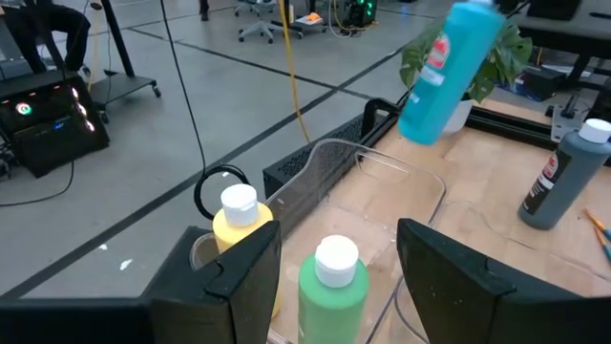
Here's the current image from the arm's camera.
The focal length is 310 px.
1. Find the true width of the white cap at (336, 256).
It measures about 25 millimetres.
